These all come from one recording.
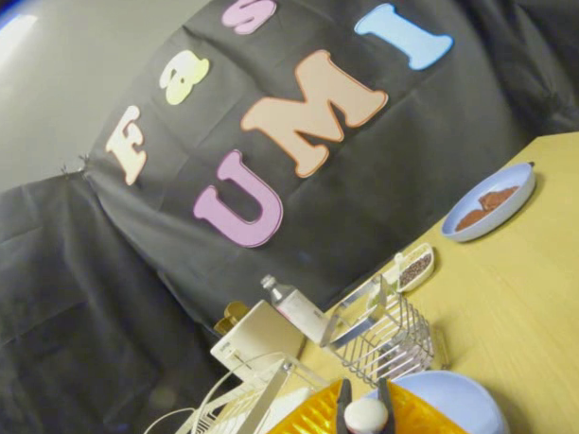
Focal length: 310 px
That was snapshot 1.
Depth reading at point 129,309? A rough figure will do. The z-distance from the camera to point 129,309 is 1004 mm.
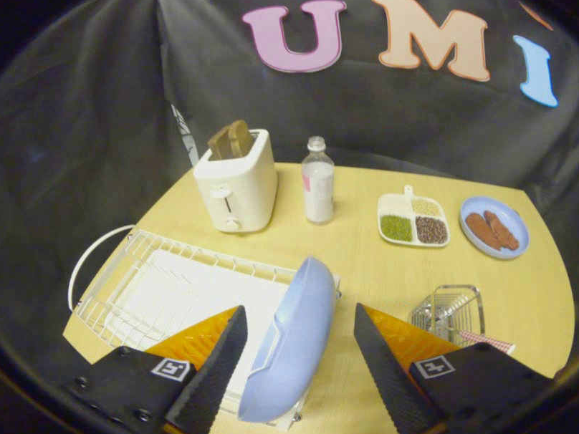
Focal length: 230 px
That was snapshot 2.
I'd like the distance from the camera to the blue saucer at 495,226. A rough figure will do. The camera is separated from the blue saucer at 495,226 by 379 mm.
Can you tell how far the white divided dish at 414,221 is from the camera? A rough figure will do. Measured from the camera, the white divided dish at 414,221 is 430 mm away.
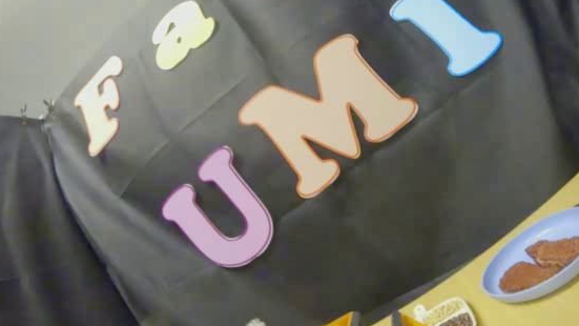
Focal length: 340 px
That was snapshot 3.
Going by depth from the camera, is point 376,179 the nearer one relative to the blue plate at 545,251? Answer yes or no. no
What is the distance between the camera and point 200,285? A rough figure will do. Judging by eye, point 200,285 is 908 mm from the camera.
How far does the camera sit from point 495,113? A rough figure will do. Point 495,113 is at a depth of 645 mm.
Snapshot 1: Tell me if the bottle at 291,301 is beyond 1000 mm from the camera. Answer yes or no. no
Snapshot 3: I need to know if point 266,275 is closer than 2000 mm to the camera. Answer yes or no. yes
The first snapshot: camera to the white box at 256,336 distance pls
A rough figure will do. The image puts the white box at 256,336 at a depth of 589 mm.
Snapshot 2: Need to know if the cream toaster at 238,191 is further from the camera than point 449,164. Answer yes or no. no
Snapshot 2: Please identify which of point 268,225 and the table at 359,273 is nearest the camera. Checking point 268,225 against the table at 359,273, the one with less depth is the table at 359,273.
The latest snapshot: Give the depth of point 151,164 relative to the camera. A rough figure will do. Point 151,164 sits 993 mm from the camera.
